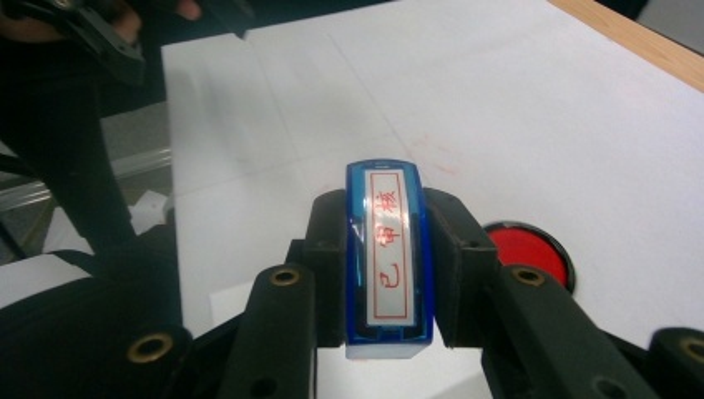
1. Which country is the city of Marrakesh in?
Marrakesh is in Morocco.
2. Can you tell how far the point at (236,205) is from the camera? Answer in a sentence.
The point at (236,205) is at a depth of 28.8 centimeters.
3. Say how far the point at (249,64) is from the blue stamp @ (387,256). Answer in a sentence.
The real-world distance between the point at (249,64) and the blue stamp @ (387,256) is approximately 38.9 centimeters.
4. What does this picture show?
It shows a black gripper holding a blue stamp over a white surface, with a round red pad nearby.
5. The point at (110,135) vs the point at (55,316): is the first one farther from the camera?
Yes
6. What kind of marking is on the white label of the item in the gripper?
Red Chinese characters in a red border
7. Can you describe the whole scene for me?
A black gripper is holding a blue item with a white label above a white surface. A round red pad with a dark rim sits to the right. Dark equipment and part of a person's hand can be seen at the upper left.
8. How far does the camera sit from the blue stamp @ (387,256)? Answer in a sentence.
The depth at the blue stamp @ (387,256) is 8.6 centimeters.
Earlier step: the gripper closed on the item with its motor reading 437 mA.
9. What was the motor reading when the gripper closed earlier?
The motor reading was 437 mA.
